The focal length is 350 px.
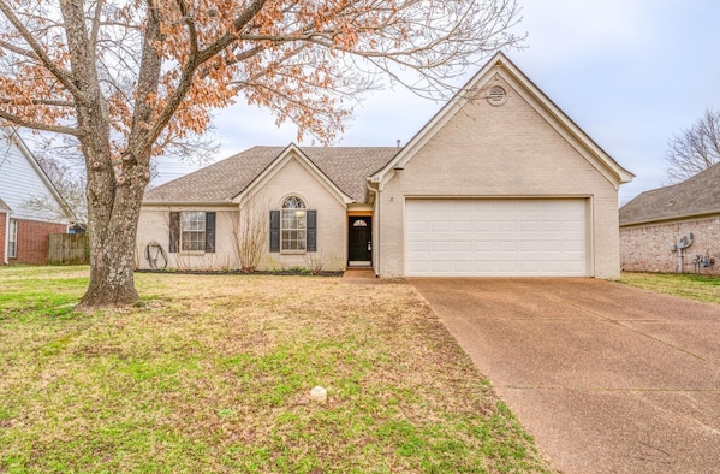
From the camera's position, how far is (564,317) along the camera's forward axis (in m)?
5.56

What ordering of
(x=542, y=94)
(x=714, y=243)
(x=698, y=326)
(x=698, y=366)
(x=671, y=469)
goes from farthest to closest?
(x=714, y=243) → (x=542, y=94) → (x=698, y=326) → (x=698, y=366) → (x=671, y=469)

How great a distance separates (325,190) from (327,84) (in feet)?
21.9

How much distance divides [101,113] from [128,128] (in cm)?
207

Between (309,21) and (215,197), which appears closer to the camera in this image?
(309,21)

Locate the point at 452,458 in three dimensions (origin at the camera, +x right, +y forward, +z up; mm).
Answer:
(552, 2093, -1319)

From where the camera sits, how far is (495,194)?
10196mm

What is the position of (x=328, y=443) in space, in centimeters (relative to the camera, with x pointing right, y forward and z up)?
(-20, 227, -132)

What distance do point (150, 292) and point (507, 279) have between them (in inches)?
347

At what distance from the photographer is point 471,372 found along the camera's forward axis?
11.1 ft

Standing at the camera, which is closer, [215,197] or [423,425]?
[423,425]

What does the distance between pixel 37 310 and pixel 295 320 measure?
4084 mm

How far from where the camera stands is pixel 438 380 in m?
3.18

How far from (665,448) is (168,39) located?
22.3ft

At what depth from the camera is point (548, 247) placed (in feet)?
33.5

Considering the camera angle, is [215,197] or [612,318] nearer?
[612,318]

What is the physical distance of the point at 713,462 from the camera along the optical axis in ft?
6.84

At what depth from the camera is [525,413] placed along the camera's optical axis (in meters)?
2.66

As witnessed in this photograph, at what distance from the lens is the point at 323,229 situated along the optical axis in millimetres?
13638

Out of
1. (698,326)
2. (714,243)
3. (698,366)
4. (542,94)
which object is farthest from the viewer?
(714,243)

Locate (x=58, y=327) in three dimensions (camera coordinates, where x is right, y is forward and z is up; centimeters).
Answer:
(-394, 470, -119)

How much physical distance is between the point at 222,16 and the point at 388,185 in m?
6.45

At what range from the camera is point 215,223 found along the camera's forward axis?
46.5 feet
